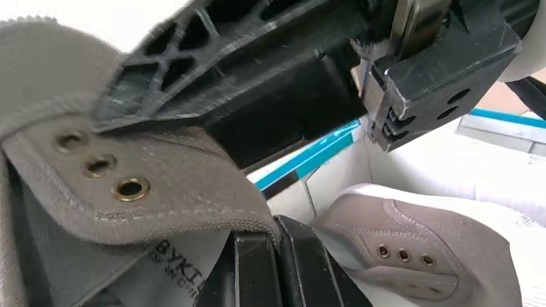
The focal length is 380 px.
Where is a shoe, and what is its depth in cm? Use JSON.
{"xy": [466, 258], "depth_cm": 18.4}
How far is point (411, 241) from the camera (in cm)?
21.6
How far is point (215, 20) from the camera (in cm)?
8.3
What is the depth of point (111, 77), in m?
0.092
